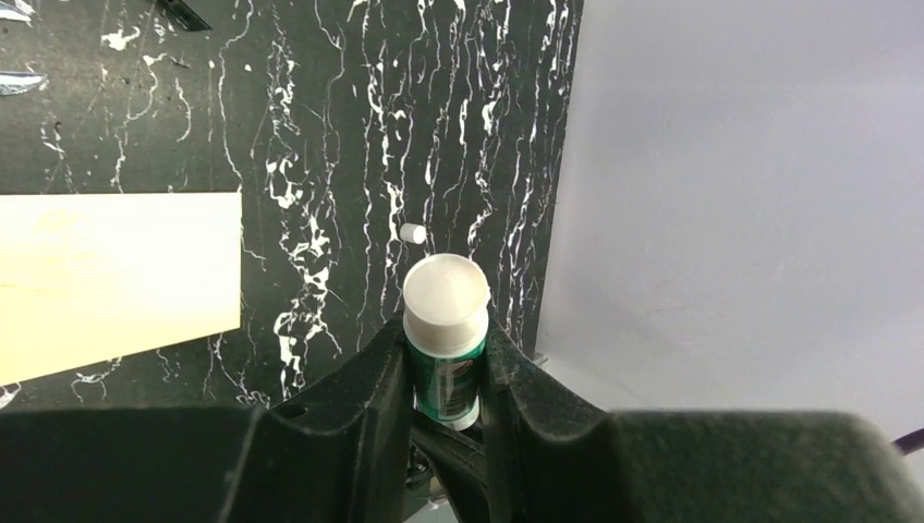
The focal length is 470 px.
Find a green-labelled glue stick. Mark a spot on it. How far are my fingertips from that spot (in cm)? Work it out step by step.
Where the fingertips would meet: at (446, 322), depth ≈ 14.9 cm
Green-labelled glue stick: at (447, 291), depth ≈ 9.8 cm
Ahead = object depth - fingertip depth = 9.8 - 14.9 = -5.1 cm
Right of the fingertips ≈ 0.1 cm
Down from the fingertips ≈ -1.2 cm
Total distance = √(ahead² + right² + down²) = √((-5.1)² + 0.1² + (-1.2)²) = 5.2 cm
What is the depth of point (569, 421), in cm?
7.1
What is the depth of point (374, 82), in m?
0.439
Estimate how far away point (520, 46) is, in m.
0.622
